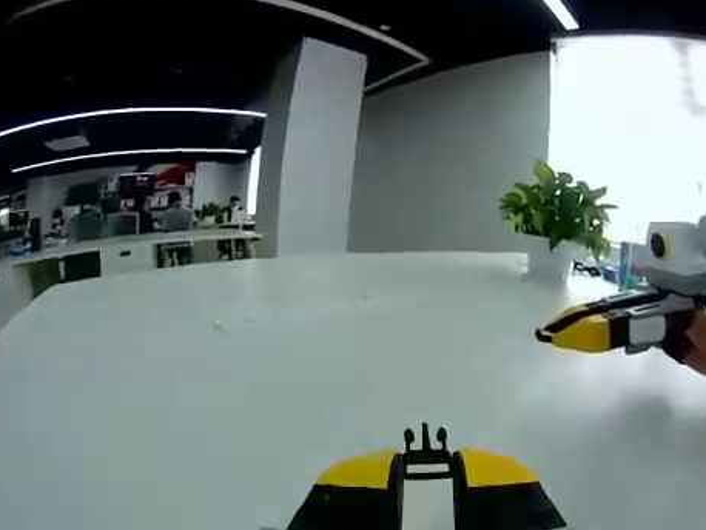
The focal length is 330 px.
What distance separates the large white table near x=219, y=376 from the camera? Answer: 267 millimeters
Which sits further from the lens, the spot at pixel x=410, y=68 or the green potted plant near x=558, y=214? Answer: the spot at pixel x=410, y=68
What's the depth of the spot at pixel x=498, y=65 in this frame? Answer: 2268 millimeters
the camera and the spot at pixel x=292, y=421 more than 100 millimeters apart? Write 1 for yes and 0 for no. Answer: 1
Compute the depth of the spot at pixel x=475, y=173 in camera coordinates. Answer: 2553 millimeters
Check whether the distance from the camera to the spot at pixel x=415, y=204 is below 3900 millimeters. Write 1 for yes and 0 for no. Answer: 1
